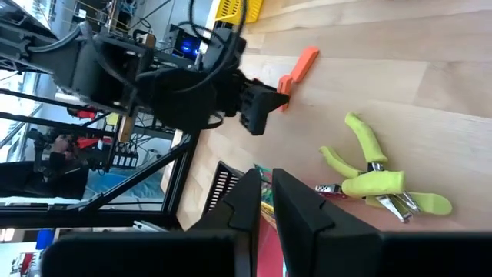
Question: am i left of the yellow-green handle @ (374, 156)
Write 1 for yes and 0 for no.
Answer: 1

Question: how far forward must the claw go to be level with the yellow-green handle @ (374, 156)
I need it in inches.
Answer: 5.6in.

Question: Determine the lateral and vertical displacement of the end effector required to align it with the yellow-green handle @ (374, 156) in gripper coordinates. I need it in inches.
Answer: 4.9in to the right, 2.2in down.

